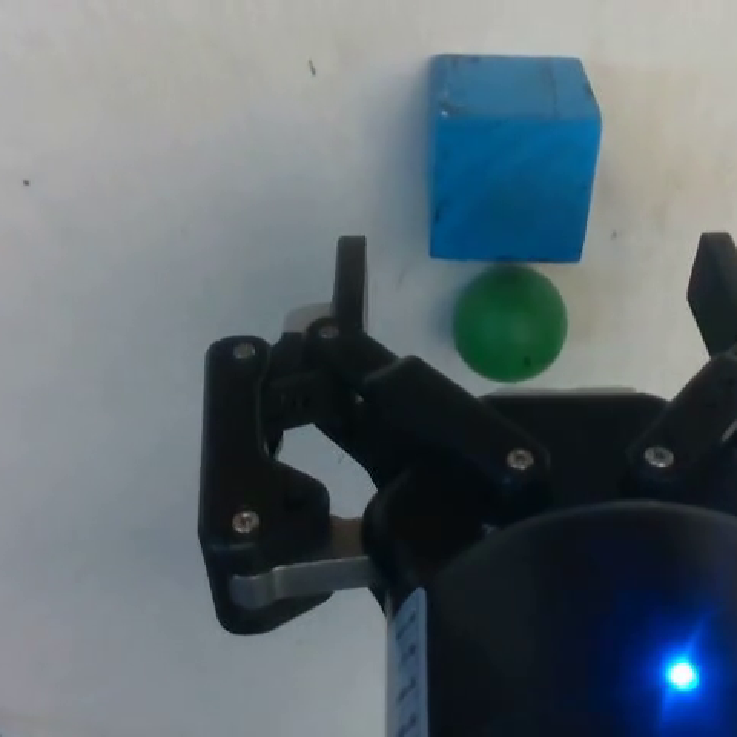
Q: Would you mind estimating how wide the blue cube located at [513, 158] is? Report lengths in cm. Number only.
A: 4.9
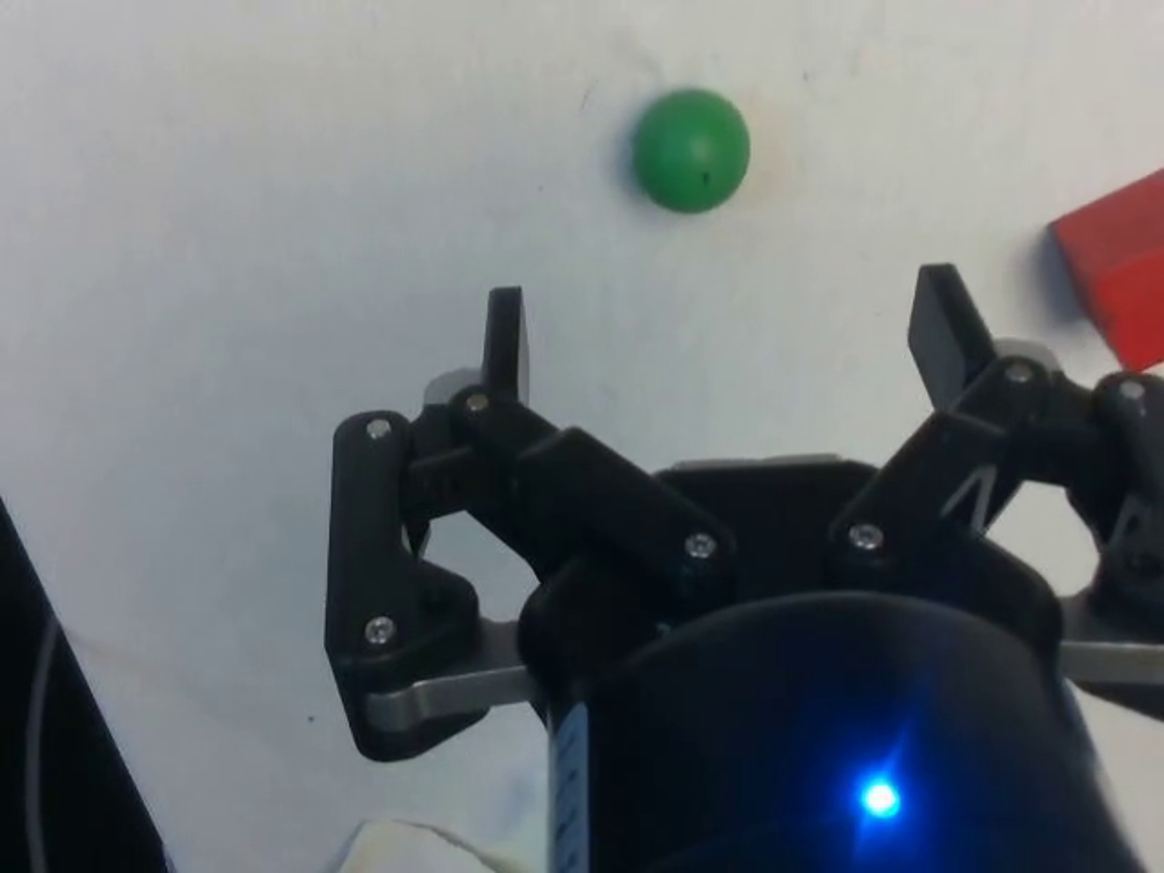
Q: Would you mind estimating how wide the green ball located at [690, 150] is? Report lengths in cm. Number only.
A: 4.2
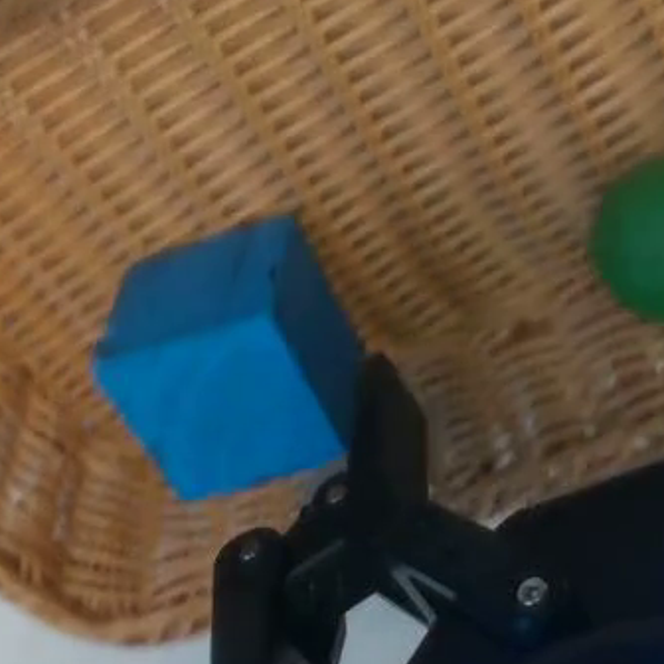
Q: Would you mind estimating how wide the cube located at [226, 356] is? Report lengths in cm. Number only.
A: 6.8
